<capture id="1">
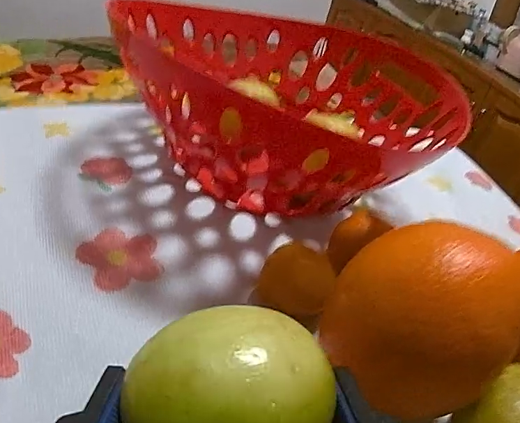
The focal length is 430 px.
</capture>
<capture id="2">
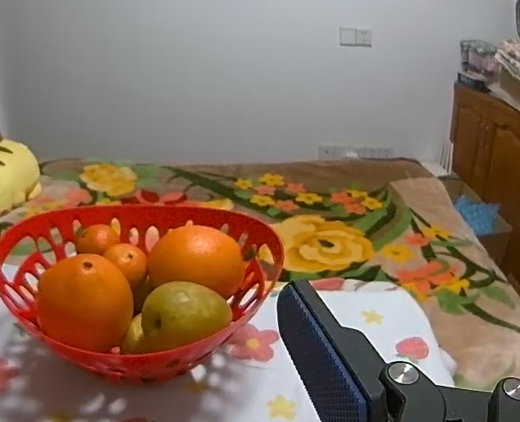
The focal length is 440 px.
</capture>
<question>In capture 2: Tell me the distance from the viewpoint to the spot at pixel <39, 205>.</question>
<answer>Approximately 1.137 m.</answer>
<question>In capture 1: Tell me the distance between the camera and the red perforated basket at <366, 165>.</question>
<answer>Approximately 0.197 m.</answer>
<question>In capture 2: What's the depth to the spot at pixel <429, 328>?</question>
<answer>Approximately 0.427 m.</answer>
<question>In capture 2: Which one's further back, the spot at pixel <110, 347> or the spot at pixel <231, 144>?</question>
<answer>The spot at pixel <231, 144>.</answer>
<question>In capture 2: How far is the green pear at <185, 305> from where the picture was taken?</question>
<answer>Approximately 0.286 m.</answer>
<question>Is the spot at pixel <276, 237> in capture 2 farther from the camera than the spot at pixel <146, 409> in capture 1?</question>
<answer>Yes.</answer>
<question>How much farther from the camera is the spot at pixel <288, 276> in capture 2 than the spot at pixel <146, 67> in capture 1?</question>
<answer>0.794 m.</answer>
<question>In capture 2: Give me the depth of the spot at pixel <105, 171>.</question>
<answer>Approximately 1.429 m.</answer>
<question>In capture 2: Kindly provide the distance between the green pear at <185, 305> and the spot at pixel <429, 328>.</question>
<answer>Approximately 0.277 m.</answer>
